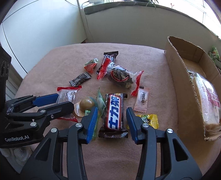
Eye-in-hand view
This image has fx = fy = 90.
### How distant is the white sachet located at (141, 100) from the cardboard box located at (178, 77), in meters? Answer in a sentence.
The direct distance between the cardboard box located at (178, 77) and the white sachet located at (141, 100) works out to 0.085 m.

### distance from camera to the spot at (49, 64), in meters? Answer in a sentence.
The spot at (49, 64) lies at roughly 0.277 m from the camera.

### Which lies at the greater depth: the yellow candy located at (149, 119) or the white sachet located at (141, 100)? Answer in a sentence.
Depth comparison of the yellow candy located at (149, 119) and the white sachet located at (141, 100): the farther is the white sachet.

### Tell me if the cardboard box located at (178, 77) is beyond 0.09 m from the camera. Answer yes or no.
yes

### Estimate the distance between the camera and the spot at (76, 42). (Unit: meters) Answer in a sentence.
In this image, the depth of the spot at (76, 42) is roughly 0.611 m.

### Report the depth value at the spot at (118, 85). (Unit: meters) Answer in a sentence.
The range from the camera to the spot at (118, 85) is 0.168 m.

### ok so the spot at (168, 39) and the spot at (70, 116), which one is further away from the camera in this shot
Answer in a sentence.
Depth comparison of the spot at (168, 39) and the spot at (70, 116): the farther is the spot at (168, 39).

